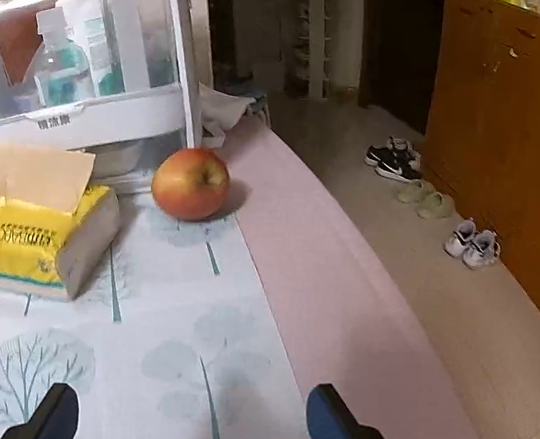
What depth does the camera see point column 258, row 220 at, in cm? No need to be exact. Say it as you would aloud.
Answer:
thirty-five centimetres
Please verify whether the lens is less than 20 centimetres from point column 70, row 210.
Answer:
no
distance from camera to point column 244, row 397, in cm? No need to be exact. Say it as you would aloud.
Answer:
twenty-one centimetres
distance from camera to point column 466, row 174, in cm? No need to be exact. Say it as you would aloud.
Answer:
one hundred sixty-five centimetres
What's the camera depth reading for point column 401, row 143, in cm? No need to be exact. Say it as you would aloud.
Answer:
two hundred fourteen centimetres
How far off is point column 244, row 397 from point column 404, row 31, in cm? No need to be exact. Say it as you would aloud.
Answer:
two hundred seventy-seven centimetres
